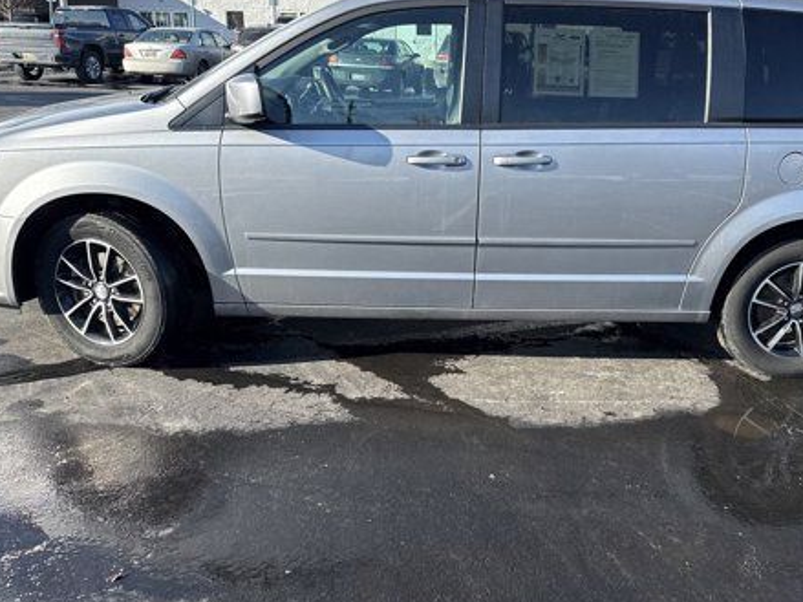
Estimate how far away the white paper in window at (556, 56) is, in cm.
418.0
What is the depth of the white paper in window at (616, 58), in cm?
419.5
